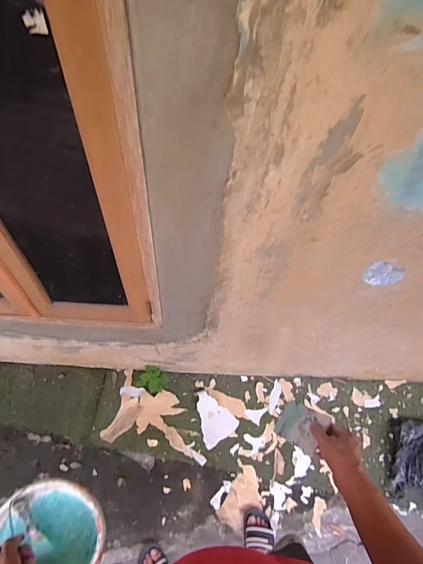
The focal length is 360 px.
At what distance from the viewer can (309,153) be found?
0.63 meters

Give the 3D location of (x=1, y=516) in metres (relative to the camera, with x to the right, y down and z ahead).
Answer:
(-0.466, 0.521, 0.722)

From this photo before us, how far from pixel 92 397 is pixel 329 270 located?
3.596ft

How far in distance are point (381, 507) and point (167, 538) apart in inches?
42.16

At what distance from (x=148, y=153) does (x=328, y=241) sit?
416mm

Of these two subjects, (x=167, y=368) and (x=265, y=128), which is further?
(x=167, y=368)

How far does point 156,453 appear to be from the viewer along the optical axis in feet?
4.46

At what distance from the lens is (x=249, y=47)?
51.0cm

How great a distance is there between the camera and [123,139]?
613mm

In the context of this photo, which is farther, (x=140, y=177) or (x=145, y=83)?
(x=140, y=177)

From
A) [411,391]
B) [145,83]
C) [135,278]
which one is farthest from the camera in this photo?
[411,391]

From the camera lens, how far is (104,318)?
1147 mm

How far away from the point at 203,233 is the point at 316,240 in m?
0.25

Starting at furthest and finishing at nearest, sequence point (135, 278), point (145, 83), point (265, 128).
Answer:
1. point (135, 278)
2. point (265, 128)
3. point (145, 83)

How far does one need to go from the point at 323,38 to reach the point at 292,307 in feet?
2.16

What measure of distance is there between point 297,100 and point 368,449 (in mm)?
1397

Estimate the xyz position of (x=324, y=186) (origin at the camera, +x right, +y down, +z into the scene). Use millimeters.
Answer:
(207, -168, 687)

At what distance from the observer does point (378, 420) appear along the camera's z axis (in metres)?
1.46

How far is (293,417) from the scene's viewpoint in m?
0.71

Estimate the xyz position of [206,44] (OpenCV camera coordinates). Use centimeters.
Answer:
(-0.6, -30.0, 50.8)

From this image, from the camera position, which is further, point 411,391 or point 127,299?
point 411,391

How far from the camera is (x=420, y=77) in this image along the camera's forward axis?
1.767 ft

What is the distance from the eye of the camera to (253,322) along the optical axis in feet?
3.62
